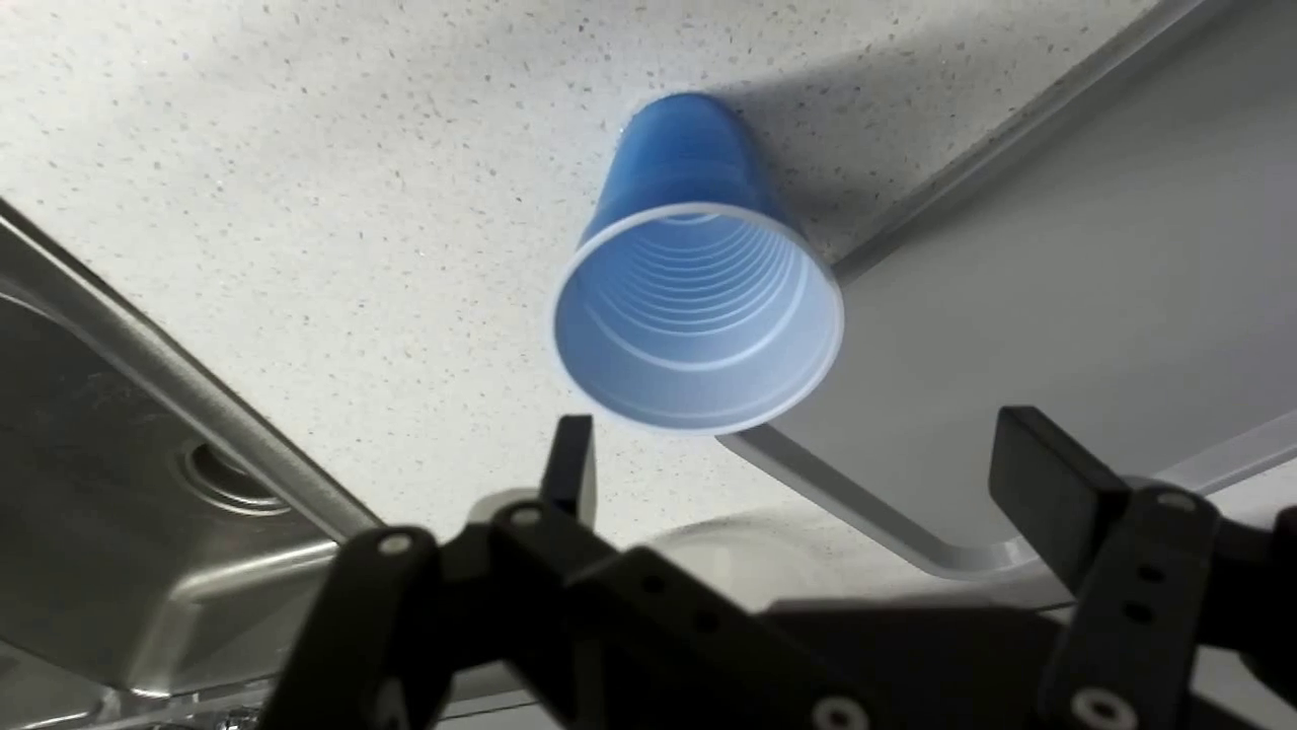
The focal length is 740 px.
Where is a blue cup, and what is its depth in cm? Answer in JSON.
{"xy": [700, 297], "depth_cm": 29.1}
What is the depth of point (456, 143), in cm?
31.1
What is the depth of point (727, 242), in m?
0.30
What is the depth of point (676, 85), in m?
0.29
